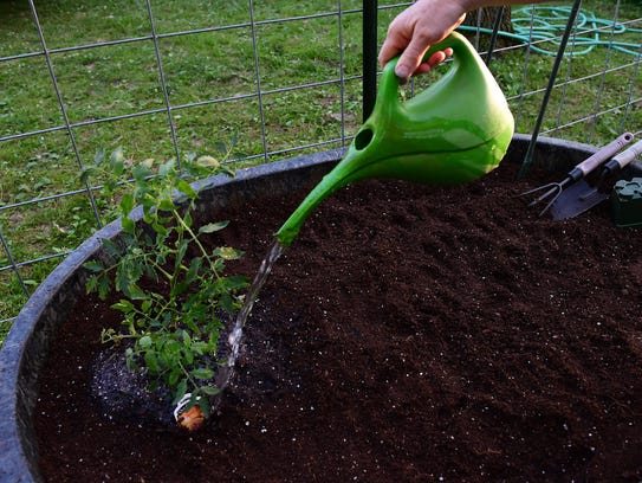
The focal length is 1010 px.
Query: Can you tell me whether the hand cultivator or the green watering can is closer to the camera?
Result: green watering can
Query: What depth does the camera see the watering can handle seen at (447, 43) at? [m]
Result: 1.46
